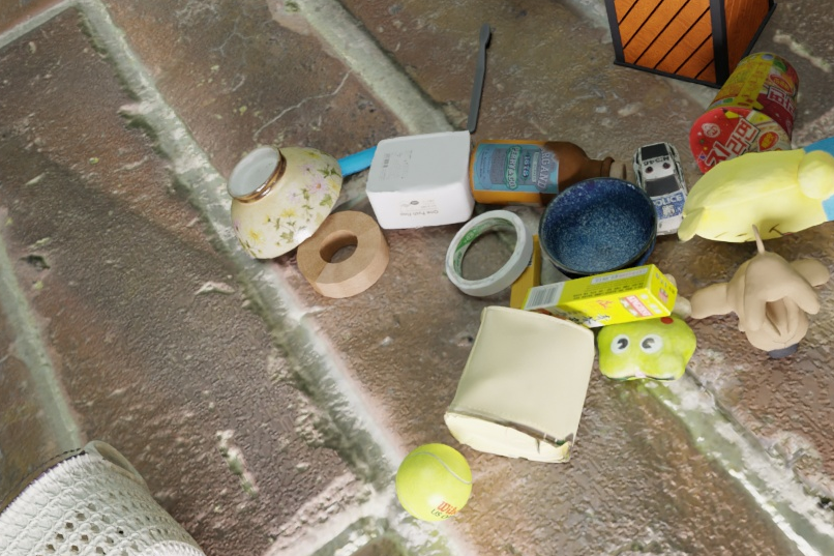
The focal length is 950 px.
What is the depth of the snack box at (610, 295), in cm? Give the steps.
Endpoints: (523, 308), (675, 284)
True size ≈ 13.9 cm
Apparent size = √((675 - 523)² + (308 - 284)²) = 154 px
Distance = focal length · true size / apparent size = 950 · 13.9 / 154 = 85.7 cm
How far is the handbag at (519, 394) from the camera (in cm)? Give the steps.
Endpoints: (538, 313), (502, 456)
True size ≈ 13.1 cm
Apparent size = √((538 - 502)² + (456 - 313)²) = 147 px
Distance = focal length · true size / apparent size = 950 · 13.1 / 147 = 84.7 cm
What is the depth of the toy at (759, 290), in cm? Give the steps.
Endpoints: (692, 294), (793, 350)
True size ≈ 10.0 cm
Apparent size = √((793 - 692)² + (350 - 294)²) = 115 px
Distance = focal length · true size / apparent size = 950 · 10.0 / 115 = 82.6 cm
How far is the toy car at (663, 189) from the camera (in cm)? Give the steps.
Endpoints: (651, 143), (673, 234)
True size ≈ 9.3 cm
Apparent size = √((673 - 651)² + (234 - 143)²) = 94 px
Distance = focal length · true size / apparent size = 950 · 9.3 / 94 = 94.0 cm
